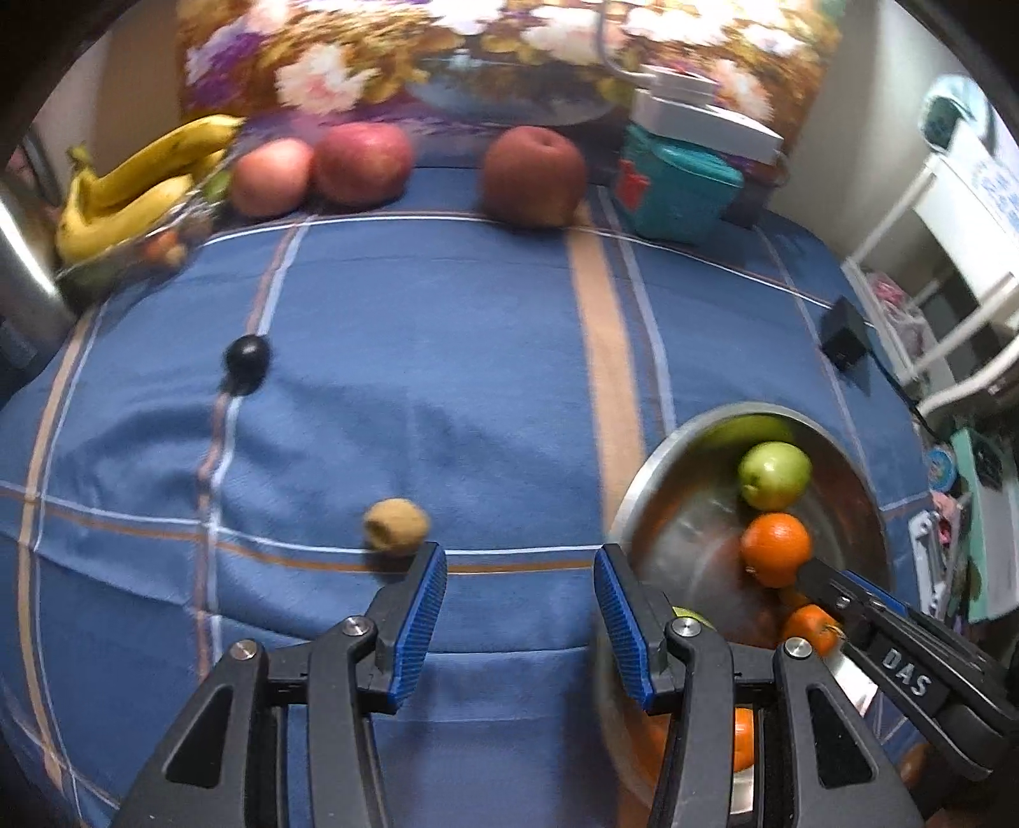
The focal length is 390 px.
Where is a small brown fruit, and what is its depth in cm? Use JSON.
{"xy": [395, 525], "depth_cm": 14.8}
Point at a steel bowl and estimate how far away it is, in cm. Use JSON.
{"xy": [638, 485], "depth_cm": 15.9}
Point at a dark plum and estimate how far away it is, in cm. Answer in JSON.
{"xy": [246, 356], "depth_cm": 16.6}
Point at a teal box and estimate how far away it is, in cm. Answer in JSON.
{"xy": [676, 191], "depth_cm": 22.7}
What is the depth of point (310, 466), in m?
0.169
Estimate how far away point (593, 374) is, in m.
0.206
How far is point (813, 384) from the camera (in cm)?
24.8
